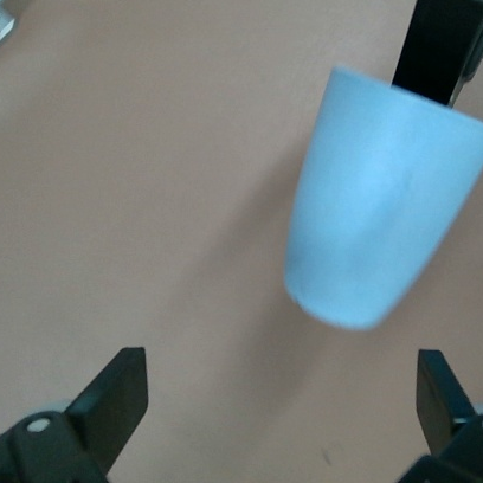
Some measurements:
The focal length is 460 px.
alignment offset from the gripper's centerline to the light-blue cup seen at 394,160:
right: 5.1 cm, then up: 7.8 cm
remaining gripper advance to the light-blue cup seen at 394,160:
6.6 cm
